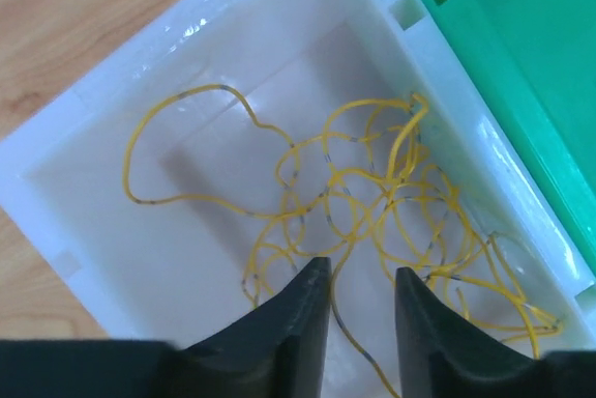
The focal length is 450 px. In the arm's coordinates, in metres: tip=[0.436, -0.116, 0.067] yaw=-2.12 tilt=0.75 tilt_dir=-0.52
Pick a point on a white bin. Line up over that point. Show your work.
White bin: pixel (22, 166)
Going straight down, the gripper lands at: (365, 247)
Offset right in the picture ≈ -0.089 m
Offset up in the picture ≈ 0.034 m
Picture right, in the arm's axes = (cos(yaw), sin(yaw)) = (cos(-2.12), sin(-2.12)) = (-0.522, -0.853)
Picture up, in the arm's axes = (-sin(yaw), cos(yaw)) = (0.853, -0.522)
Move = offset right * picture right + offset up * picture up = -0.089 * (-0.522, -0.853) + 0.034 * (0.853, -0.522) = (0.075, 0.058) m
Goal = tip + move = (0.436, -0.116) + (0.075, 0.058) = (0.511, -0.058) m
Length of the move = sqrt(0.075^2 + 0.058^2) = 0.095 m
Already lined up (within 0.02 m)? 0.095 >= 0.02, so no
